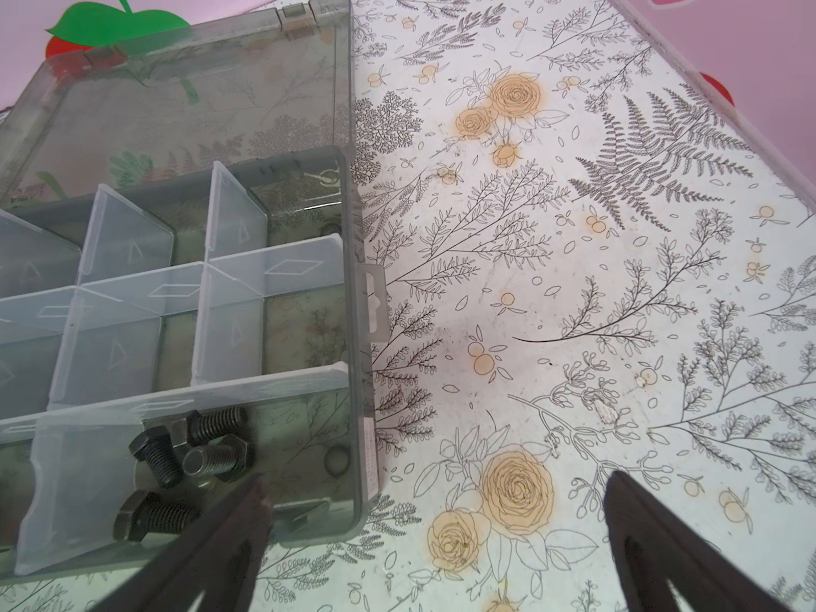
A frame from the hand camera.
Is the flat-lying black bolt @ (x=149, y=447) leftward or rightward of the gripper?
Answer: left
lateral/vertical alignment correction for the grey organiser box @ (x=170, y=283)
Report lengths in cm. Use signs: + is left and up.
Answer: (+15.7, +0.7)
what's the forward distance to the grey organiser box from the fingertips along the approach axis
Report lengths in cm.
Answer: 11.8
